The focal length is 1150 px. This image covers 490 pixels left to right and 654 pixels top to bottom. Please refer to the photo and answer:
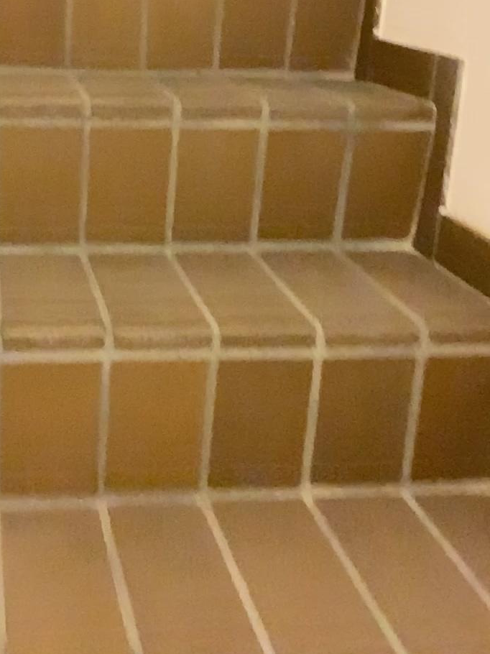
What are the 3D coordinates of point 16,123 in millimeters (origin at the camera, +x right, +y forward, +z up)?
(-258, 1270, 228)

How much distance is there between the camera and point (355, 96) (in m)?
1.42

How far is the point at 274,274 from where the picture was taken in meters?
1.35

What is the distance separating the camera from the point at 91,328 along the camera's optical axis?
114cm

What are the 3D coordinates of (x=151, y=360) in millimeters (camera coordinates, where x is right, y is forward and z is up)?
(-91, 1115, -32)

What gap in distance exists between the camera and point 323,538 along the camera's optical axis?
1120mm

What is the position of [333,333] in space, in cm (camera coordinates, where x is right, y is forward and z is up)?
(9, 117, -1)

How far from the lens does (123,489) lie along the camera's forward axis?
114 cm

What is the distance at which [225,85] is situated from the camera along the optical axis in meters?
1.43

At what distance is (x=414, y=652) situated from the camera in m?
1.00

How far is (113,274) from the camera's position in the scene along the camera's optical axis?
4.28ft

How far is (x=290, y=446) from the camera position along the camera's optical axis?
119 cm
